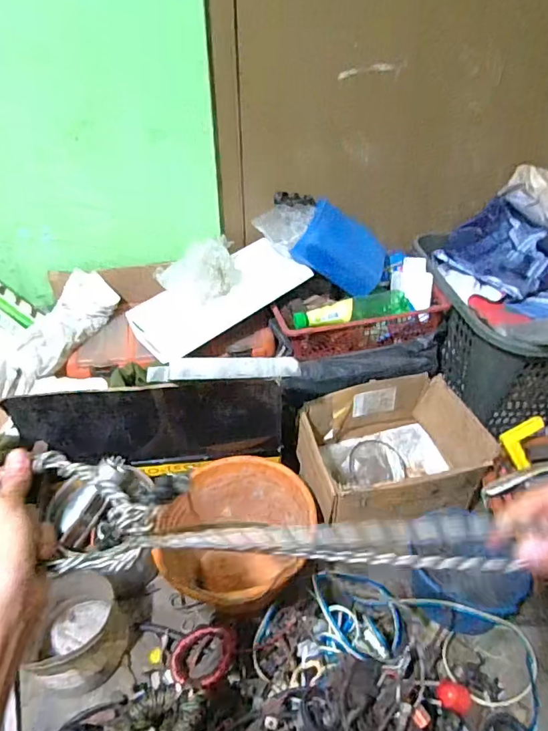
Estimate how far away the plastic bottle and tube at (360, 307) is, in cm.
93.4
